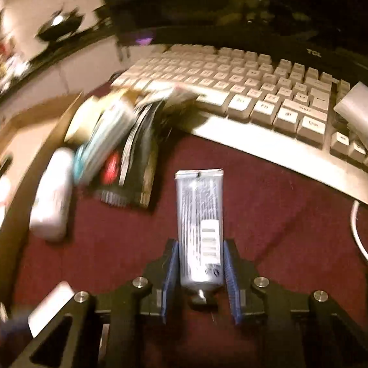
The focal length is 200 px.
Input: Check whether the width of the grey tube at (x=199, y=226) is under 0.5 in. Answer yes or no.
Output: no
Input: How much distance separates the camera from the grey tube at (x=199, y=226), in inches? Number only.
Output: 4.6
